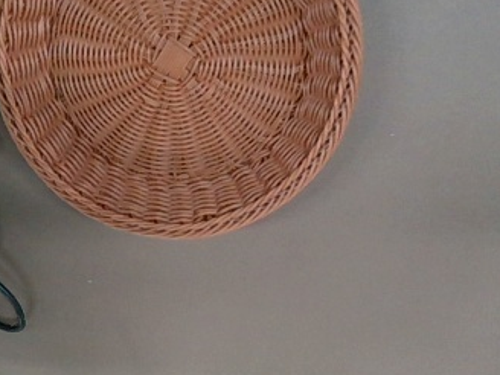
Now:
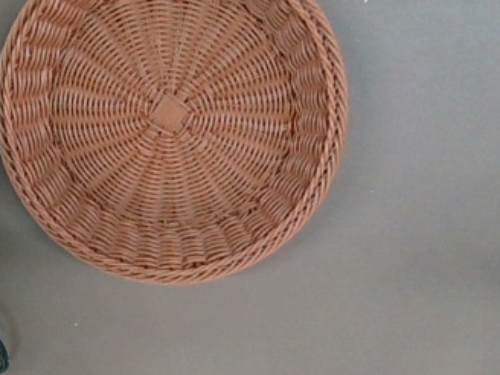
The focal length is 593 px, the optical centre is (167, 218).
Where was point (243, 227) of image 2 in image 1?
[255, 177]
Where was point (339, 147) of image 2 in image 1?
[354, 88]
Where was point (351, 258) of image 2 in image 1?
[371, 205]
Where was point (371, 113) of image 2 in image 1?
[390, 50]
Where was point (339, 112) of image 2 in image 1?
[353, 49]
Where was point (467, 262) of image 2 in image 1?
[496, 206]
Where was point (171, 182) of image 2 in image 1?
[179, 132]
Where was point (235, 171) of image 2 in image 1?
[245, 118]
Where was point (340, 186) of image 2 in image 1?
[358, 130]
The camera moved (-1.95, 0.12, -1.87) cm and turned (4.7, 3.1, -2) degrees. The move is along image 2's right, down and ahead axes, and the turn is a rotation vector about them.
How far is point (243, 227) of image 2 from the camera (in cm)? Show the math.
Same point in image 1: (255, 177)
Lens distortion: small
With the camera's turn undone = (255, 177) rotated by (-4.7, -3.1, 2) degrees = (223, 228)
Parallax in x = 223 - 243 = -20 px
Pixels from centre = 223 - 167 = 56 px
Depth = (focal length · move right - pixels from centre · move ahead) / parallax = (593 · (-1.95) - 56 · (-1.87)) / (-20) = (-1156.35 - (-104.72)) / (-20) = -1051.63 / (-20) = 52.6 cm
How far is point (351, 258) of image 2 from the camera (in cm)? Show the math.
Same point in image 1: (371, 205)
Lens distortion: small
With the camera's turn undone = (371, 205) rotated by (-4.7, -3.1, 2) degrees = (336, 260)
Parallax in x = 336 - 351 = -15 px
Pixels from centre = 336 - 167 = 169 px
Depth = (focal length · move right - pixels from centre · move ahead) / parallax = (593 · (-1.95) - 169 · (-1.87)) / (-15) = (-1156.35 - (-316.03)) / (-15) = -840.32 / (-15) = 56.0 cm
